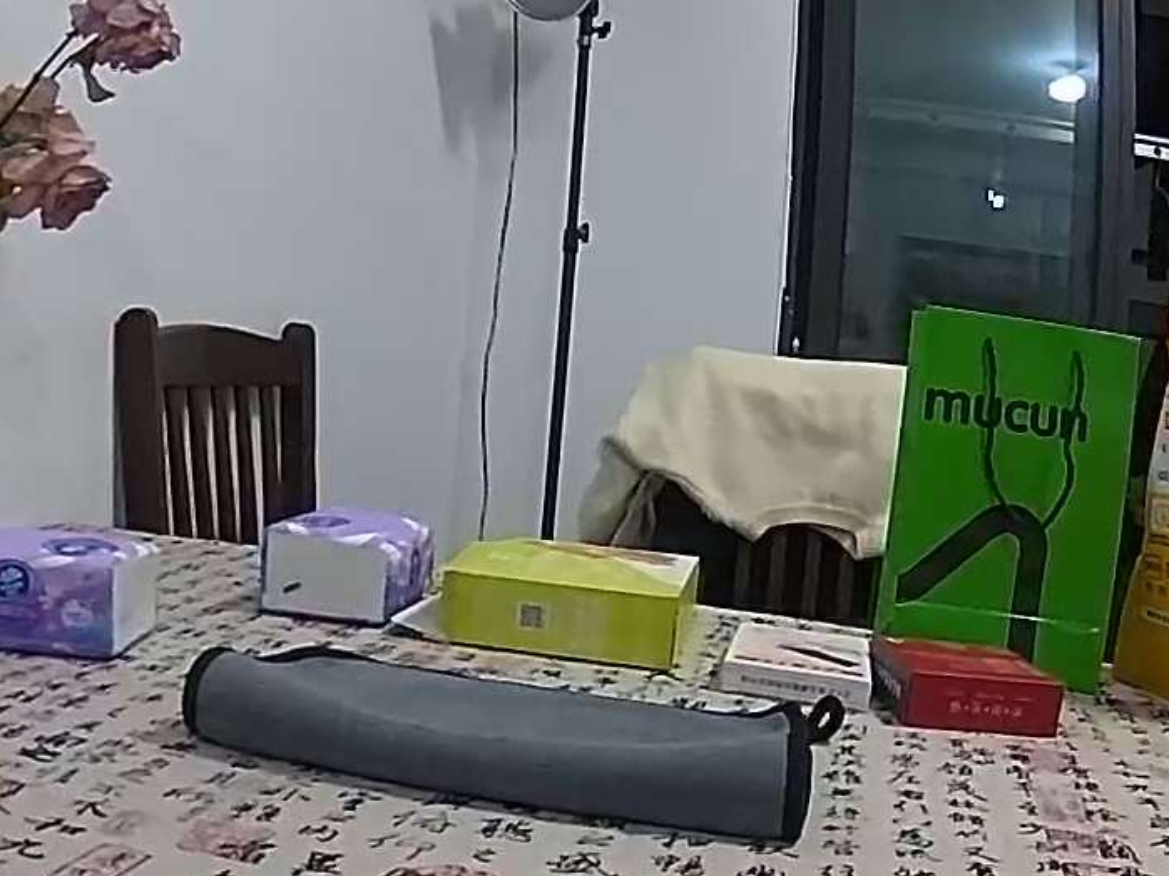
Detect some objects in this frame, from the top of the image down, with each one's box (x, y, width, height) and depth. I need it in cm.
1. dark wooden chair: [114, 308, 202, 235], 149.1 cm
2. green paper bag: [876, 308, 266, 384], 83.9 cm
3. dark wooden chair: [651, 483, 229, 142], 173.2 cm
4. purple tissue pack: [259, 508, 176, 116], 87.9 cm
5. yellow-green tissue box: [440, 538, 259, 132], 81.8 cm
6. white flat box: [717, 617, 154, 95], 77.5 cm
7. red small box: [870, 637, 194, 100], 71.9 cm
8. gray rolled fabric pouch: [182, 647, 659, 196], 51.5 cm

